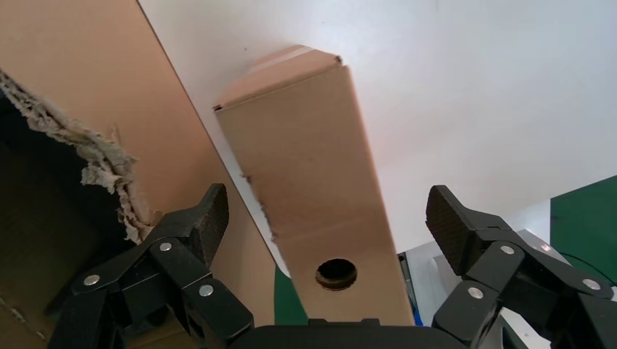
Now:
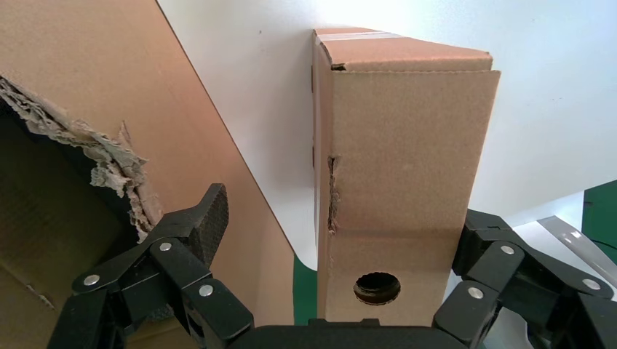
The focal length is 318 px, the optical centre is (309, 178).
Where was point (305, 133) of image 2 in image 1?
hidden
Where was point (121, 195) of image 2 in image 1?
[111, 192]
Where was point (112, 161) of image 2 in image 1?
[104, 159]
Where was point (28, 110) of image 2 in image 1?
[30, 108]
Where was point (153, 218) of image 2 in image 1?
[141, 215]
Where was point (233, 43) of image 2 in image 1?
[219, 58]
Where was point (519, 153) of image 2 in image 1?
[486, 166]
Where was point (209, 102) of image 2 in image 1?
[194, 113]
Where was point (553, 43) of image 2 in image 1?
[509, 66]
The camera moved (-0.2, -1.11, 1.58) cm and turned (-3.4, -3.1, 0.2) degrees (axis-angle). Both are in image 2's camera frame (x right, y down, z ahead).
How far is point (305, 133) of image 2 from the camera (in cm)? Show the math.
Match in image 1: hidden, so can't triangulate
Estimated depth: about 33.5 cm
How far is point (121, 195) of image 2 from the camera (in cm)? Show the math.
Match in image 1: (111, 192)
Lens distortion: small
Without the rotation = (111, 192) rotated by (3.4, 3.1, -0.2) degrees = (134, 174)
Disparity in y = 174 - 195 = -21 px
Pixels from centre = 174 - 178 = -4 px
Depth = (focal length * move down - pixels from centre * move ahead) / disparity = (318 * (-1.11) - (-4) * 1.58) / (-21) = (-352.98 - (-6.32)) / (-21) = -346.66 / (-21) = 16.5 cm
